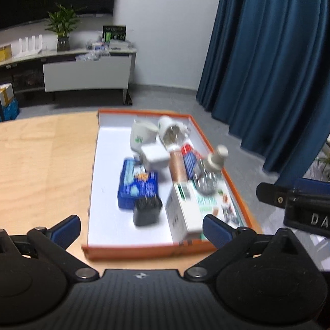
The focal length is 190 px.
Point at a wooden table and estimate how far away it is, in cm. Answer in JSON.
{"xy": [23, 165], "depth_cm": 32.4}
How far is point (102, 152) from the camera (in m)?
0.375
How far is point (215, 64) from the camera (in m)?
1.332
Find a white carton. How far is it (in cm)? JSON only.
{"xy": [183, 211], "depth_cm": 22.3}
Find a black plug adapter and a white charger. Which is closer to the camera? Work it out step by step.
Black plug adapter: at (147, 212), depth ≈ 23.9 cm
White charger: at (154, 156), depth ≈ 28.9 cm
Compare the depths: 23.9 < 28.9
Answer: black plug adapter
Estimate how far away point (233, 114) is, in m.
1.364
